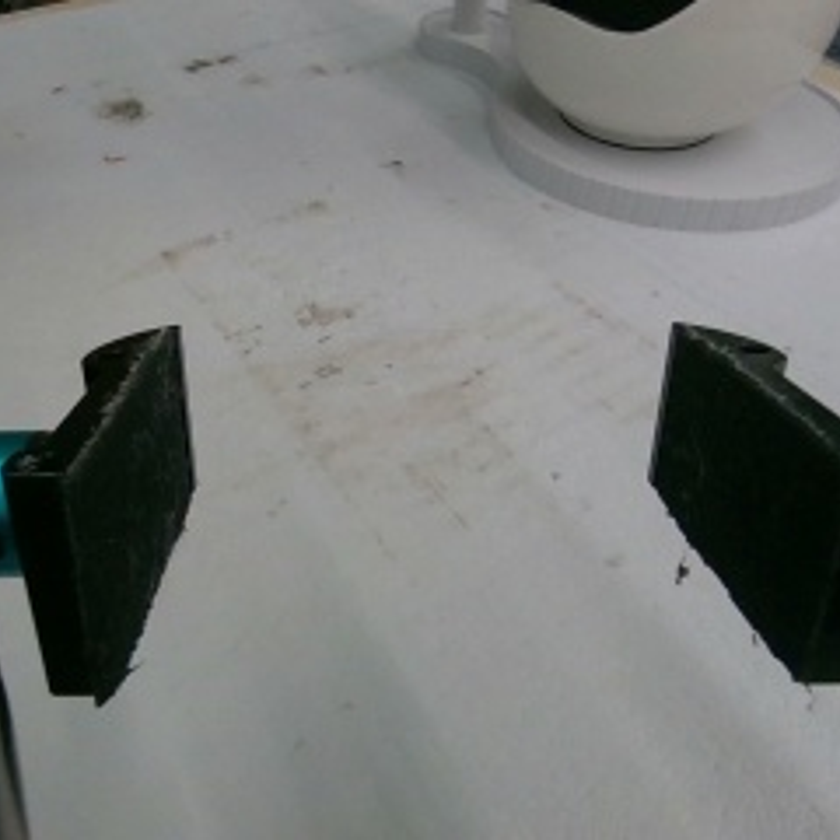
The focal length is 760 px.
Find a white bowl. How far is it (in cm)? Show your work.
Position in the image: (659, 85)
Edges: (526, 73), (810, 73)
Size in the image = 810 - 526 = 284 px
True size ≈ 11.2 cm
Depth = focal length · true size / size in the image = 760 · 11.2 / 284 = 30.0 cm
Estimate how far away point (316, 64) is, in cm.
43.8
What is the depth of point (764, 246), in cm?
30.4
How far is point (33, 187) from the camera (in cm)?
34.9
